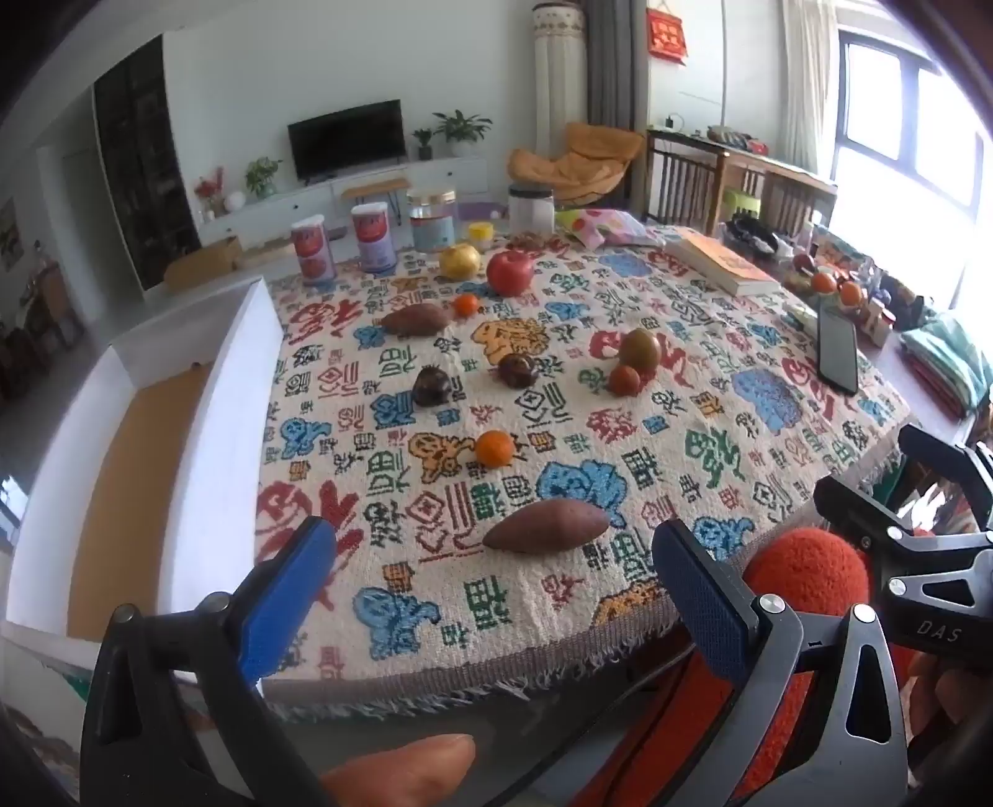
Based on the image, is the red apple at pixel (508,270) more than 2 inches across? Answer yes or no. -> Yes
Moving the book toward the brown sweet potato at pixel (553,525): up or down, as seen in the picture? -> Down
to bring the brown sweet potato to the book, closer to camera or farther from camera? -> Farther
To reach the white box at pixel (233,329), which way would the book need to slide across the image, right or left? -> Left
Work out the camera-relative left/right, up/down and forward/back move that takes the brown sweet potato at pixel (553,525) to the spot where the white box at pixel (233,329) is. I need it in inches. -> Left 12.6 inches / up 6.5 inches / forward 3.7 inches
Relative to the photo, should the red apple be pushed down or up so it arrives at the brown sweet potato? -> Down
